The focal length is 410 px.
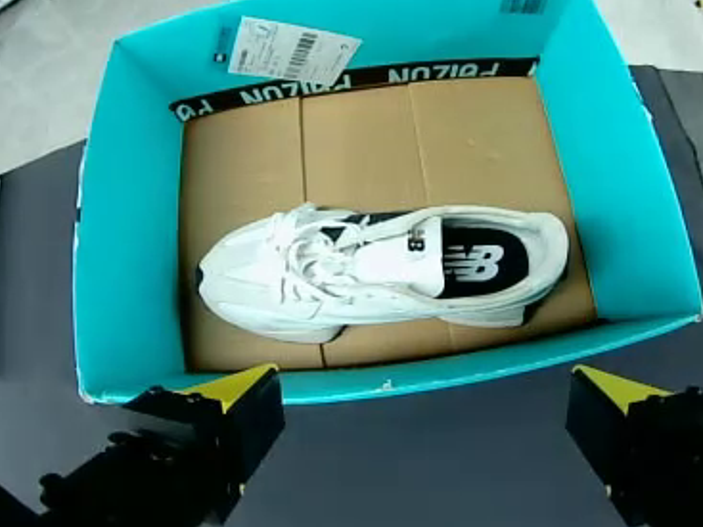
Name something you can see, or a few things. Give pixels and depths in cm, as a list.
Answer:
- teal shoebox (113, 273): 27.3 cm

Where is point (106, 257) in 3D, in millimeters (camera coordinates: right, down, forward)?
(-187, 0, 265)

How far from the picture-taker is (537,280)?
0.241 metres

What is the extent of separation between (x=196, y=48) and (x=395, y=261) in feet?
0.830

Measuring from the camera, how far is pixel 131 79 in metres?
0.295

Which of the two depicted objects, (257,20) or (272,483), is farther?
(272,483)

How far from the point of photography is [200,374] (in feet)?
1.127

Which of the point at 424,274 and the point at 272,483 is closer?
the point at 424,274

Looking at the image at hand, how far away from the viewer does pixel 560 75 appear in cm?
31.0

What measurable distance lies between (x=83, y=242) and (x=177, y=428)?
0.232 meters

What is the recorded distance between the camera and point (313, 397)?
19.6 cm

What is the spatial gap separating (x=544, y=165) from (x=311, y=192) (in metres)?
0.230

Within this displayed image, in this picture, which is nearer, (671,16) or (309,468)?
(309,468)

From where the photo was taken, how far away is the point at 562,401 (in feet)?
1.039

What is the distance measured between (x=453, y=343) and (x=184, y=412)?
285 mm

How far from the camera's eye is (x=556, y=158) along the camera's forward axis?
35.3 cm

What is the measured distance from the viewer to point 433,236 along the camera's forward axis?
24.8 cm

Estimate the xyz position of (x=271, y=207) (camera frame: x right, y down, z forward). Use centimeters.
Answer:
(-7.8, -5.2, 37.9)
